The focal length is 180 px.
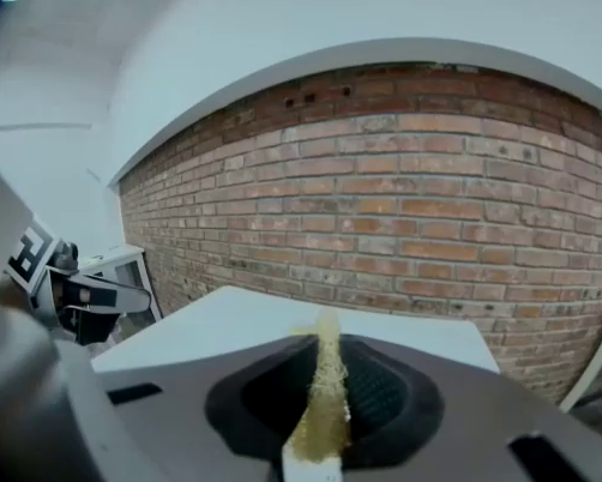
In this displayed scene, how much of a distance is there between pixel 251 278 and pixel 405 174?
2.233 feet

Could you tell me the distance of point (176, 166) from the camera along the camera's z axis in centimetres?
88.4

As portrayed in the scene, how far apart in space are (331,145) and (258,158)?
275 millimetres

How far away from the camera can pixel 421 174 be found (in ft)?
1.302

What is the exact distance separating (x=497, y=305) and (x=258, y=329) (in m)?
0.692

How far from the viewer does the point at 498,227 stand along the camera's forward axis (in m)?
0.314

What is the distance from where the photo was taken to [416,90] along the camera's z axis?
348 mm

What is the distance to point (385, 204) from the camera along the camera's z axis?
45.9 cm

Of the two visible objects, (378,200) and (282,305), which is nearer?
(378,200)

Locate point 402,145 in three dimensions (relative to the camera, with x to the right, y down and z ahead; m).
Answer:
(0.264, -0.261, 0.405)

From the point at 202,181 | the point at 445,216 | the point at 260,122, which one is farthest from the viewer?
the point at 202,181

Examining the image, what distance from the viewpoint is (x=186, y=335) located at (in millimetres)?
390

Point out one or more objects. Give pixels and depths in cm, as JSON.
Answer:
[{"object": "sponge", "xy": [324, 396], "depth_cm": 8.8}]

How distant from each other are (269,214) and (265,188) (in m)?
0.090

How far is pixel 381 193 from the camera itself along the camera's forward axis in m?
0.457

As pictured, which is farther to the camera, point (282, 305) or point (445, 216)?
point (282, 305)

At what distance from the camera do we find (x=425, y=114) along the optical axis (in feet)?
1.167

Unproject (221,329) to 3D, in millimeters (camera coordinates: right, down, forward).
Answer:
(-204, 216, 419)
